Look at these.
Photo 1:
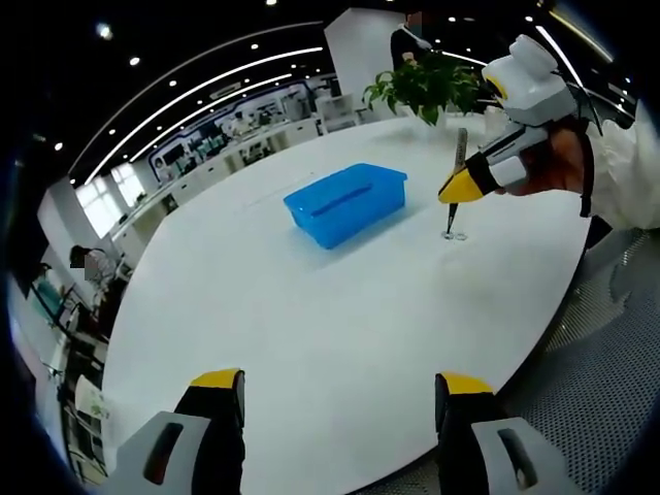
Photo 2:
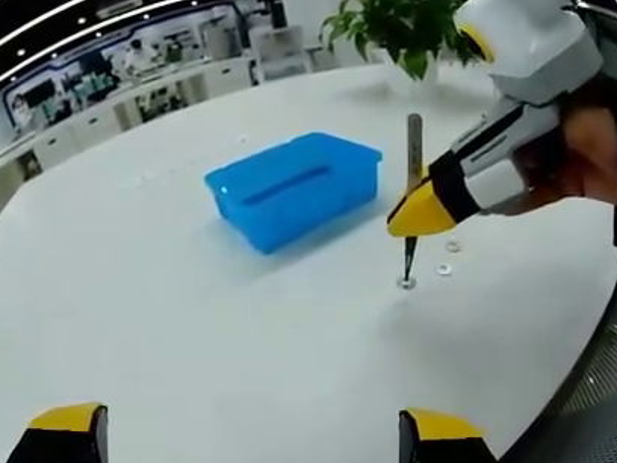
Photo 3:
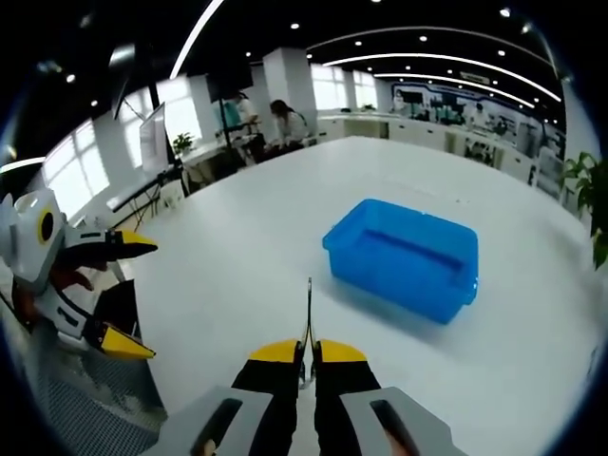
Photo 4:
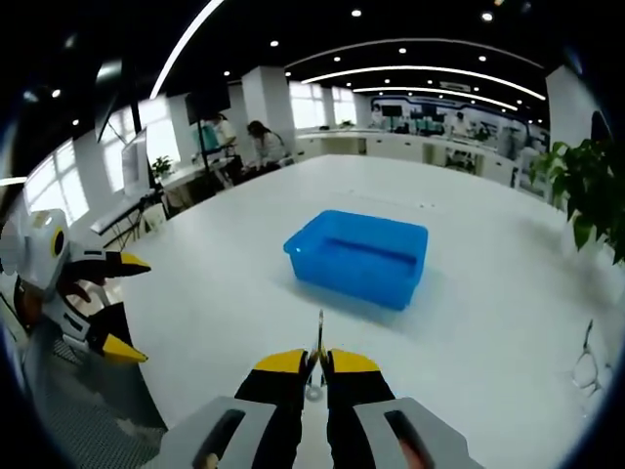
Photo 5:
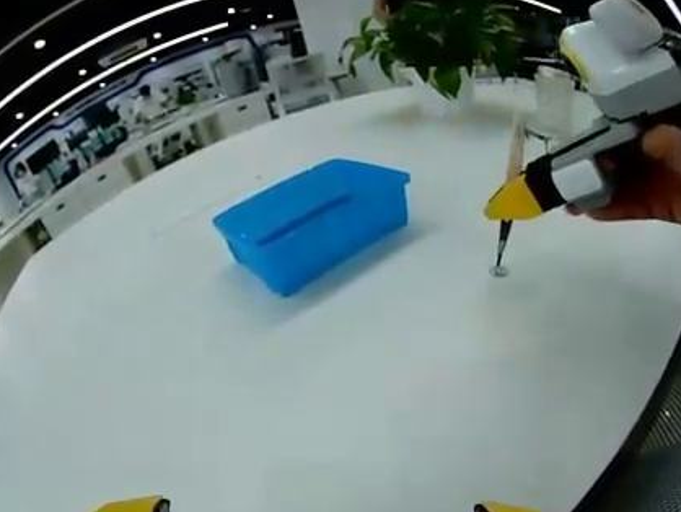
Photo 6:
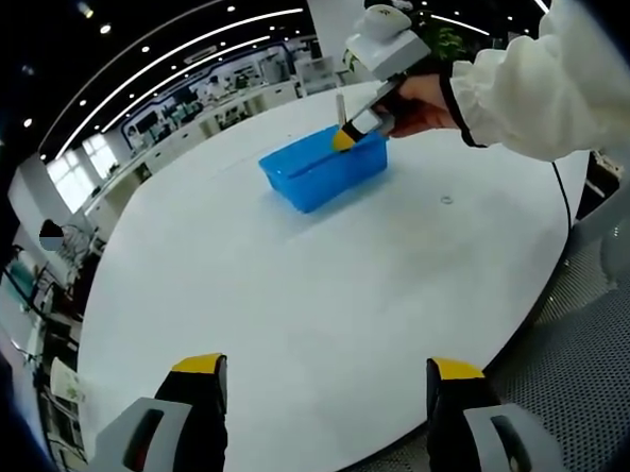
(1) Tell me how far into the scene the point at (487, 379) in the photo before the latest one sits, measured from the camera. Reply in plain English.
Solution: About 187 millimetres.
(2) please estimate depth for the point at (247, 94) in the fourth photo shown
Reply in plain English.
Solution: I'd estimate 3204 millimetres.
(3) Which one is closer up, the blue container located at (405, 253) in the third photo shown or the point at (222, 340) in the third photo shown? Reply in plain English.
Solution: It looks like the point at (222, 340) in the third photo shown is nearer.
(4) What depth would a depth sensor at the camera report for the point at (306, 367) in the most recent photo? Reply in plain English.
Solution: Depth: 155 millimetres.
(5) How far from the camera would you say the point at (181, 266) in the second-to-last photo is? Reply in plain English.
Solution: Maybe 380 millimetres.
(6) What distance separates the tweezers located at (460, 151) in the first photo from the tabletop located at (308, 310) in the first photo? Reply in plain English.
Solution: Approximately 226 millimetres.
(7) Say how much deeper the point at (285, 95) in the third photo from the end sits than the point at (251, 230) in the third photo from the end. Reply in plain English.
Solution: I'd say 3067 millimetres.
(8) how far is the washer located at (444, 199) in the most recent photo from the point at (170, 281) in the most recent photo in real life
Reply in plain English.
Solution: Roughly 389 millimetres in a straight line.
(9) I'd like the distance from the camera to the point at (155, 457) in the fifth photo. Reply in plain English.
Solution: Maybe 177 millimetres.
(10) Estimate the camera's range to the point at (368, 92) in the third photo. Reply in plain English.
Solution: 4619 millimetres, roughly.
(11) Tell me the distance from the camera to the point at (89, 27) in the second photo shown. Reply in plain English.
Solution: Depth: 3565 millimetres.
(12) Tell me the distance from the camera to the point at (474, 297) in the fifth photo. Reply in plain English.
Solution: It's 246 millimetres away.
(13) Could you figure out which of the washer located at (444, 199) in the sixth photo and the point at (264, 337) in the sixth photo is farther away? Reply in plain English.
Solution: The washer located at (444, 199) in the sixth photo is deeper.
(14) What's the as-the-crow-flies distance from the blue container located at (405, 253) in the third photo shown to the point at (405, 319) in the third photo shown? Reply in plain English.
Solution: Straight line: 100 millimetres.
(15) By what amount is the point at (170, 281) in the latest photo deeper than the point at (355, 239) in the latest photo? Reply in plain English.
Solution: I'd say 37 millimetres.
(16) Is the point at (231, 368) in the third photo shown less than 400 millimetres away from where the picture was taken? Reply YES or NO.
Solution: YES
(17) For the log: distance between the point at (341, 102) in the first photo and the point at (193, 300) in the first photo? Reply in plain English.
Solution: I'd say 2826 millimetres.
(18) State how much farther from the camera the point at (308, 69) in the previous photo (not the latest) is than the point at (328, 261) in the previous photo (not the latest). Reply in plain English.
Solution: The gap is 2217 millimetres.
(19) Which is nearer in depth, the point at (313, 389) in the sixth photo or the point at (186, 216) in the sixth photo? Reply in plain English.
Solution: I'd say the point at (313, 389) in the sixth photo.
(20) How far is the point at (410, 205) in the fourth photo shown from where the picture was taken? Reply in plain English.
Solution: It's about 441 millimetres away.
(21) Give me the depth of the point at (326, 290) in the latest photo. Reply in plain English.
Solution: Looks like 201 millimetres.
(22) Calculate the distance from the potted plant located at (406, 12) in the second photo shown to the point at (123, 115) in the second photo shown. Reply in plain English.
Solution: About 2754 millimetres, straight-line.
